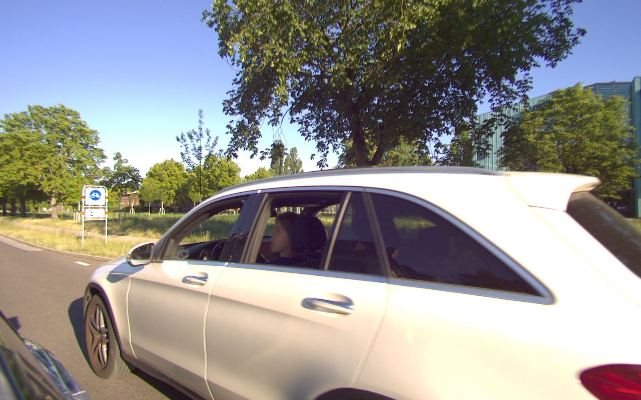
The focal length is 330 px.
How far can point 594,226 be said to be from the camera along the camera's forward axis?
1983mm

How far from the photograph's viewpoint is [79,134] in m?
35.5

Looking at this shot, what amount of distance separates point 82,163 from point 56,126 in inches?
242

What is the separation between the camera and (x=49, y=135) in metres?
34.4

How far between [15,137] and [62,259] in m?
32.8

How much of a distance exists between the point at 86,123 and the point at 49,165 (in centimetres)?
584

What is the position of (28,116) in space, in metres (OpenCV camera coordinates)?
(-29.40, -8.19, 34.17)

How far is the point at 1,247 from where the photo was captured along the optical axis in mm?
12611

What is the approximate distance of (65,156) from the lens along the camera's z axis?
35689mm

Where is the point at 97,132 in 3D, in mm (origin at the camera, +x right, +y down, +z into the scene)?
(-24883, -7377, 38061)

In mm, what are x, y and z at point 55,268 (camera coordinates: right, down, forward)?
(-6261, 1622, 8022)

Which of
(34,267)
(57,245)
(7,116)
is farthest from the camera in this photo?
(7,116)

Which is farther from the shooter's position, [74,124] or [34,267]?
[74,124]

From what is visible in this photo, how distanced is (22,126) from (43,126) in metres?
3.01

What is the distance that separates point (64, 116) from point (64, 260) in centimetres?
3382

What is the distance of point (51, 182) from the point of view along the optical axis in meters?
33.3

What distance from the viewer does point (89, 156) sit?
38.0m

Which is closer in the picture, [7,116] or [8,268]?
[8,268]

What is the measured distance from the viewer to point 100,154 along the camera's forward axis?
122ft

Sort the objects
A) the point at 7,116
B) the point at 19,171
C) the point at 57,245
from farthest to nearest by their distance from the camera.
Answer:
1. the point at 19,171
2. the point at 7,116
3. the point at 57,245

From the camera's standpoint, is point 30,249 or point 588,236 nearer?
point 588,236

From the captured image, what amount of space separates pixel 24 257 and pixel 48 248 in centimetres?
201

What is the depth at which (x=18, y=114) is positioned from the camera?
33.0 metres
